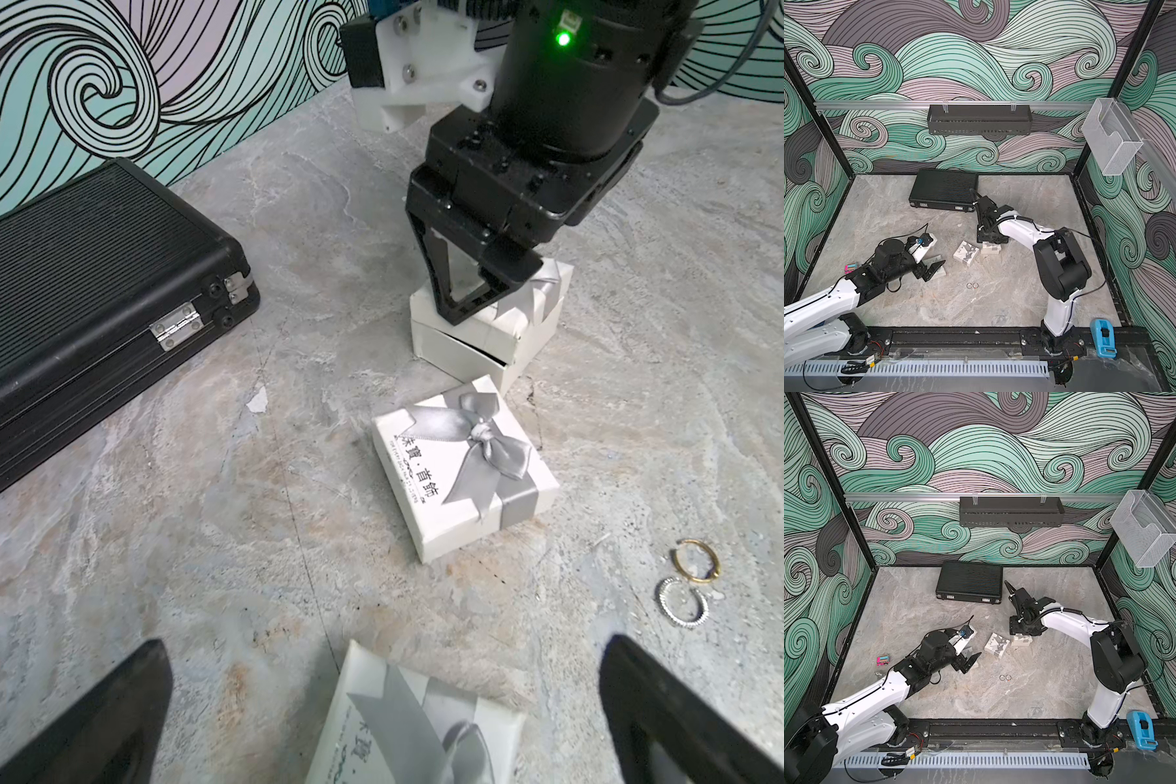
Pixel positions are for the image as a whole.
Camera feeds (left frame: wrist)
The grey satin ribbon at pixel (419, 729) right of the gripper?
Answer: yes
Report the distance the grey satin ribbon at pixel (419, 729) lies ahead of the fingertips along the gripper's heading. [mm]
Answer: Something like 32 mm.
